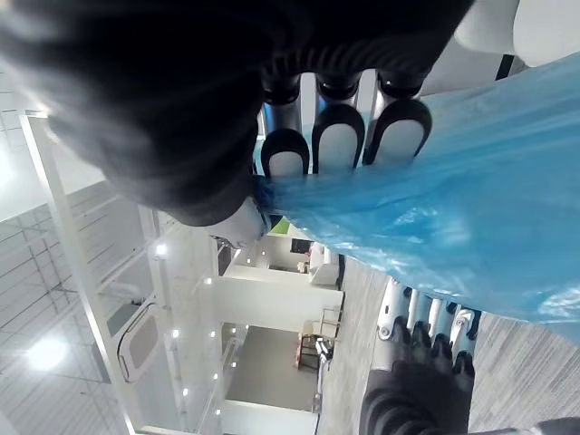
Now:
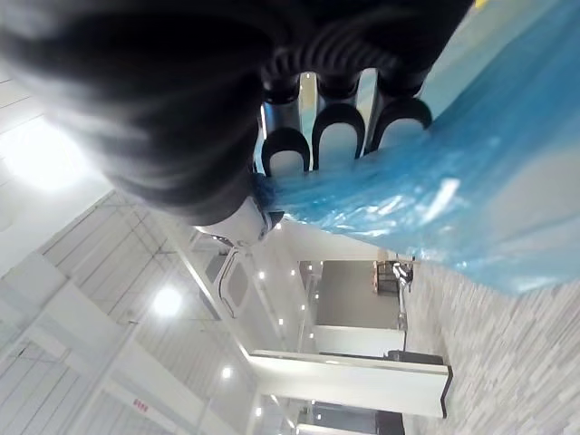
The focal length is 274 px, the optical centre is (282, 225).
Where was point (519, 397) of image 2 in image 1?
out of view
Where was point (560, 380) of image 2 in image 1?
out of view
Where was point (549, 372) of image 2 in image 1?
out of view
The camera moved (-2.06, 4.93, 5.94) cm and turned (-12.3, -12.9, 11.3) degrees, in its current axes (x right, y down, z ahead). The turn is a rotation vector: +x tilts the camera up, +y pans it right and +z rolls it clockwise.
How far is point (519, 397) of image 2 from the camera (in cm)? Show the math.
In image 1: out of view, so can't triangulate
Depth by eye ≈ 150.7 cm
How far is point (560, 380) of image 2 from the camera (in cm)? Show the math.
In image 1: out of view, so can't triangulate
Depth by eye ≈ 117.6 cm
